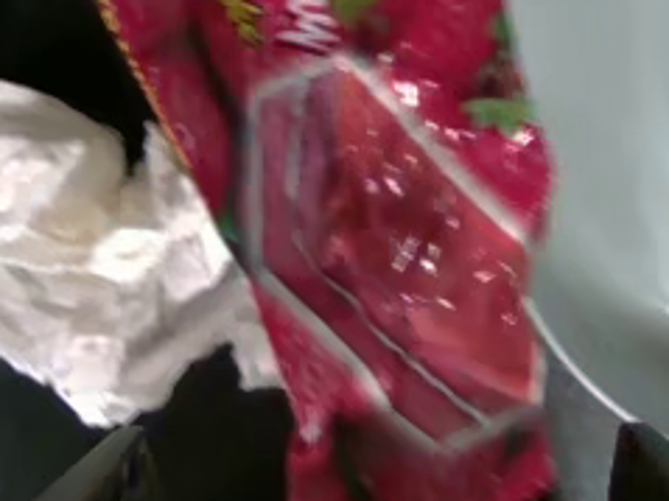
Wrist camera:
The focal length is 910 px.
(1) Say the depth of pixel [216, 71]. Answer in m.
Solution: 0.119 metres.
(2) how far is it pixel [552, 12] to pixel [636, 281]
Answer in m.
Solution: 0.055 metres.
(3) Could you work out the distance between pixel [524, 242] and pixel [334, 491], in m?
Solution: 0.041 metres.
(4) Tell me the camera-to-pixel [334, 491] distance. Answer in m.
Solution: 0.121 metres.
